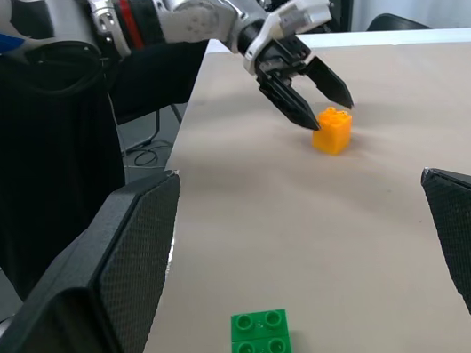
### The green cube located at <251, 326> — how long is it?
2.9 centimeters.

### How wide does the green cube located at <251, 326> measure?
1.3 centimeters.

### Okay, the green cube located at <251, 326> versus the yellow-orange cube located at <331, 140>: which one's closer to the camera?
The green cube.

